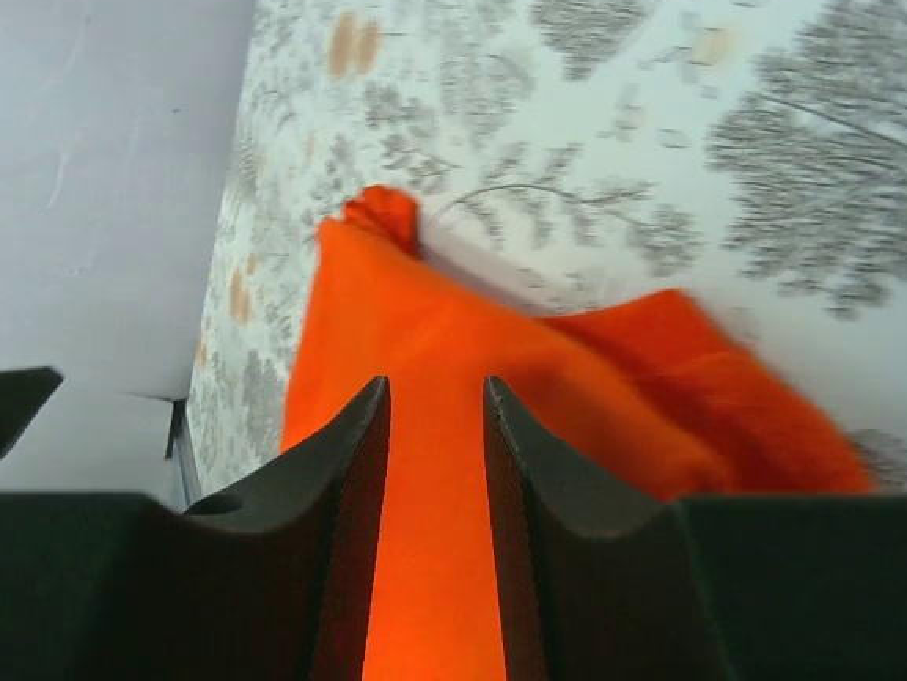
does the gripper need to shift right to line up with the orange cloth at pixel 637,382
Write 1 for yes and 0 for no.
1

